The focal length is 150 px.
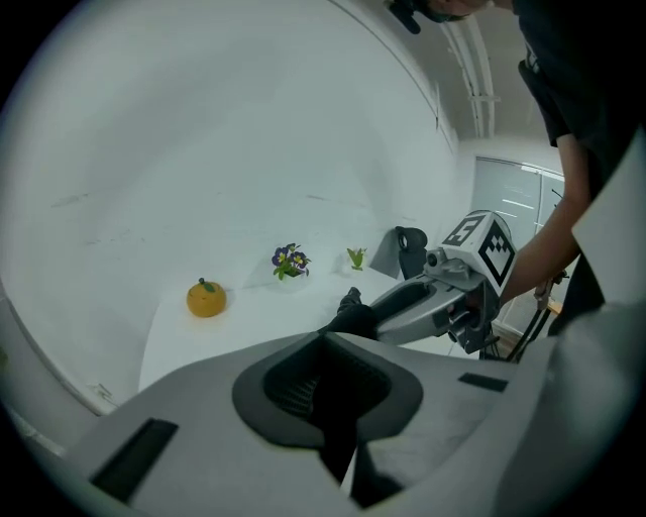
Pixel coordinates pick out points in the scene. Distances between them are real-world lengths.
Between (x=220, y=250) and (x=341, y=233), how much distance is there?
46.1 centimetres

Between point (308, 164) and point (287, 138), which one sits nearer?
point (287, 138)

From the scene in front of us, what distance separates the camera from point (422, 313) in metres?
0.127

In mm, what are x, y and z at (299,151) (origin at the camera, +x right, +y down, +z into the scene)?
(-76, -338, 426)

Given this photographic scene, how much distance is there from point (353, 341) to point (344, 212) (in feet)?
1.921

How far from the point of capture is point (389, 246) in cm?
92.8

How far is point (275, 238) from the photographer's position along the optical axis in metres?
0.477

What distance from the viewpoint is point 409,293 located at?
19.3 centimetres

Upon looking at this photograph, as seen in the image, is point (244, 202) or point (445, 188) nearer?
point (244, 202)

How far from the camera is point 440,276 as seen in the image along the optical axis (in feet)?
0.524

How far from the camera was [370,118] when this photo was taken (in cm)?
54.3

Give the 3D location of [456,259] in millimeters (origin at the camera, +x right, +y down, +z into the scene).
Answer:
(156, 2, 144)

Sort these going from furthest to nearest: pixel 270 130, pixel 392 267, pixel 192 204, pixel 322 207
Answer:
pixel 392 267 > pixel 322 207 > pixel 270 130 > pixel 192 204

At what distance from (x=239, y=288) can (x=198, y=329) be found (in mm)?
195

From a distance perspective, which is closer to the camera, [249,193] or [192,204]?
[192,204]

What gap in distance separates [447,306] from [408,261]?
0.737 metres

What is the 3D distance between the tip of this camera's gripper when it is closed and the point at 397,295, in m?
0.129

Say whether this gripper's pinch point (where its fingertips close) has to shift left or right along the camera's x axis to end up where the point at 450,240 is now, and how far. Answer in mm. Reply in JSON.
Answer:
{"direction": "right", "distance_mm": 164}

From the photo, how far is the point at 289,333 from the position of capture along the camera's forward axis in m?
0.322

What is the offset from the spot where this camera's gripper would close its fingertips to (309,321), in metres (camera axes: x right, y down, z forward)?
(-0.043, 0.111, 0.261)

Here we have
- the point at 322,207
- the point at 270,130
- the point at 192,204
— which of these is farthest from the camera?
the point at 322,207

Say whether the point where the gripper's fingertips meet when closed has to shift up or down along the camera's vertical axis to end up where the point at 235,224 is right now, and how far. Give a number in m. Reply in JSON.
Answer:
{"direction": "up", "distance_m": 0.146}

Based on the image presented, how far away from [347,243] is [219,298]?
0.540 m

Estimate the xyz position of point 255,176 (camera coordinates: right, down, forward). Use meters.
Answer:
(-0.189, -0.229, 0.378)

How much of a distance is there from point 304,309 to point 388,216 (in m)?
0.709

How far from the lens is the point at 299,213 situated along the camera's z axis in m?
0.500

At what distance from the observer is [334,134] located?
0.474 metres
